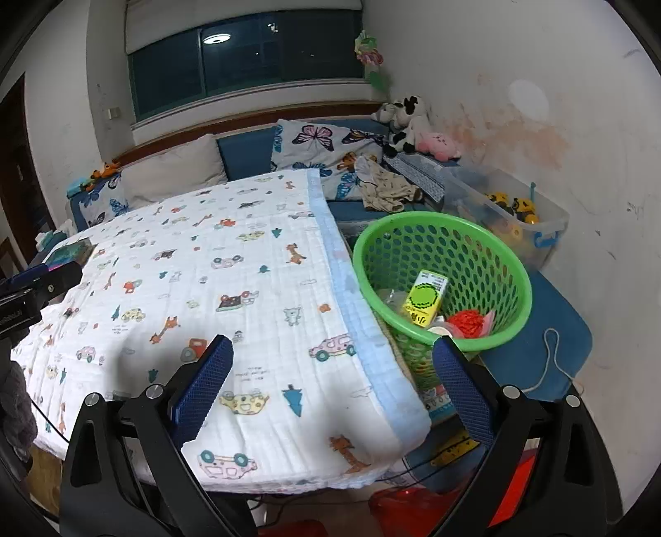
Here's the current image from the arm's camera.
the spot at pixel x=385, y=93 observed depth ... 62in
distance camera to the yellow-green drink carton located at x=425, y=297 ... 15in
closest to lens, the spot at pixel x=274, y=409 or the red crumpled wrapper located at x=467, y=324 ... The spot at pixel x=274, y=409
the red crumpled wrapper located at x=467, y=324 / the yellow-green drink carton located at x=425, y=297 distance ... 3in
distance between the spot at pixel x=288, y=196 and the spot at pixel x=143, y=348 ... 16in
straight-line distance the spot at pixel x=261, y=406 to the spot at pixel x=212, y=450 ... 3in
